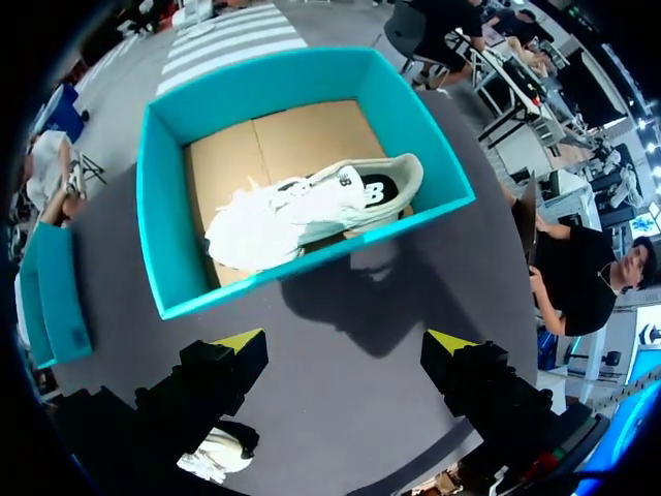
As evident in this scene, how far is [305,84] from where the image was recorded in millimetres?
282

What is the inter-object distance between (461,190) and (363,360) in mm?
286

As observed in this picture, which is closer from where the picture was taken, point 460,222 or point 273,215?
point 273,215

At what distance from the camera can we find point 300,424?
0.279 metres

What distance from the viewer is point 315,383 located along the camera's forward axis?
295mm

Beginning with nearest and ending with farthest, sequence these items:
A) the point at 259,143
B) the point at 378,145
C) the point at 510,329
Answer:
the point at 259,143, the point at 378,145, the point at 510,329

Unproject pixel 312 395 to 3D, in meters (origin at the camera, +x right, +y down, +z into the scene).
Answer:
(-0.052, 0.224, 0.291)

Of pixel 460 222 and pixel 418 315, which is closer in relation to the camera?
pixel 418 315

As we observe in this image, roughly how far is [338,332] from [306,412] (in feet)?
0.511

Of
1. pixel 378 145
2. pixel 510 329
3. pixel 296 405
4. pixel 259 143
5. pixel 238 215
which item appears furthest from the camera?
pixel 510 329

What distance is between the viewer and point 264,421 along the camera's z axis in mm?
267

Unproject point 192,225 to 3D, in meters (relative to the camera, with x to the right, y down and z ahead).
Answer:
(-0.237, -0.044, 0.276)

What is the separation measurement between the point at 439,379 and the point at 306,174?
12.82 inches

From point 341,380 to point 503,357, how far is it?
0.976 ft

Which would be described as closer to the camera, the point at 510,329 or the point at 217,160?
the point at 217,160

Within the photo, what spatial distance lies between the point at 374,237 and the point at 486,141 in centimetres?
217.1

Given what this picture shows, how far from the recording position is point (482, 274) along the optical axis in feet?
1.267

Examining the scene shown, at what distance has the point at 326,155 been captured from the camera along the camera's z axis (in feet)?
1.111

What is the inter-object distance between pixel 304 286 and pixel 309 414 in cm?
22.0

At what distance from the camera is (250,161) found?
12.12 inches

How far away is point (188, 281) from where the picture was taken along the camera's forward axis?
0.215 meters

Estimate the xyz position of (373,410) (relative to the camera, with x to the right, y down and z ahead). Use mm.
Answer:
(49, 273, 307)

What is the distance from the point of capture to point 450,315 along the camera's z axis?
359 millimetres
